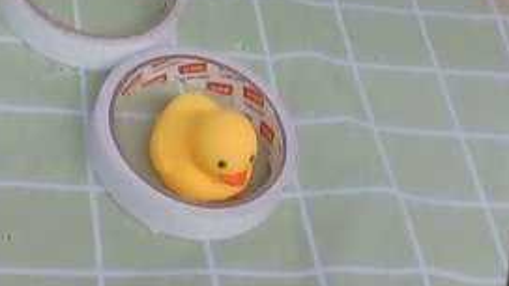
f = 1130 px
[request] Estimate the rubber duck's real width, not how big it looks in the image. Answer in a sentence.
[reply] That'd be about 49 millimeters.
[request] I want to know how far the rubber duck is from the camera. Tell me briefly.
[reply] 481 millimeters from the camera.
